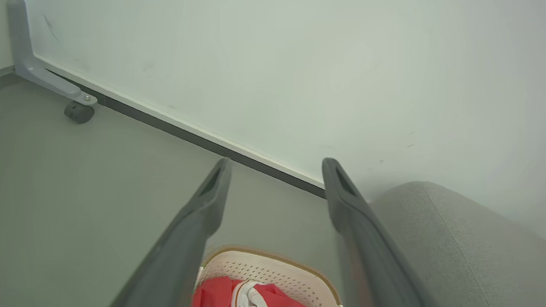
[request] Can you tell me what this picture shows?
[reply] Two grey gripper fingers point across a grey floor near a white wall or panel, with a light basket of red and white fabric below and a rounded grey upholstered piece on the right.
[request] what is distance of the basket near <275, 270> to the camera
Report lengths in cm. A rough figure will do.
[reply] 47cm
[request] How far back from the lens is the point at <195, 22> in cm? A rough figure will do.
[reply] 54cm
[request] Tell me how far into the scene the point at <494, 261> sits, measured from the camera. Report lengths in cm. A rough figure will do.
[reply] 44cm
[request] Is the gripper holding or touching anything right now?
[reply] No, the gripper's fingers are open with nothing between them.
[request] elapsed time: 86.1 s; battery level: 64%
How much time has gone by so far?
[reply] 86.1 seconds have elapsed.
